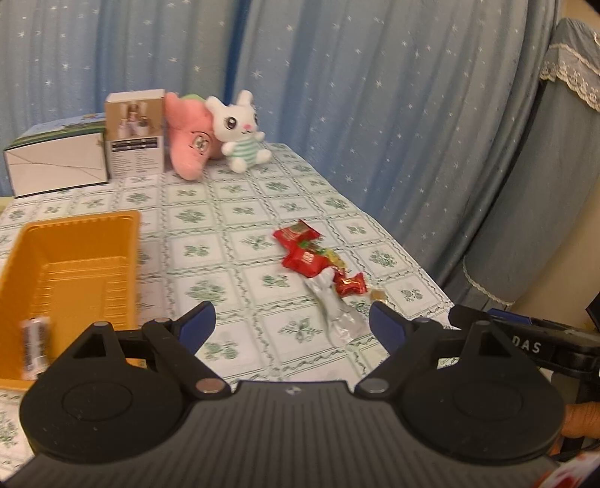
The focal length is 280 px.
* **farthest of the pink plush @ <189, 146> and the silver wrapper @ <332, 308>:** the pink plush
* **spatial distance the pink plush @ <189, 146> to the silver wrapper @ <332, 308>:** 0.463 meters
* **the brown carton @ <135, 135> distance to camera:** 0.516 meters
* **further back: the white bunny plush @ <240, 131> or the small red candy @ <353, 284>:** the white bunny plush
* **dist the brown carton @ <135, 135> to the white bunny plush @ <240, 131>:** 0.241 meters
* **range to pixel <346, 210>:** 0.599 meters
